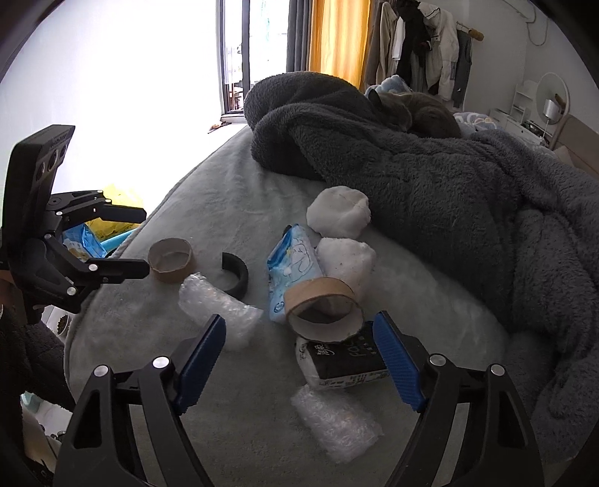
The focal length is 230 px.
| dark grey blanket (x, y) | (431, 195) |
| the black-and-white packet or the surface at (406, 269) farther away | surface at (406, 269) |
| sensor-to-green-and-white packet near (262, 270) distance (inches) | No green-and-white packet in this image |
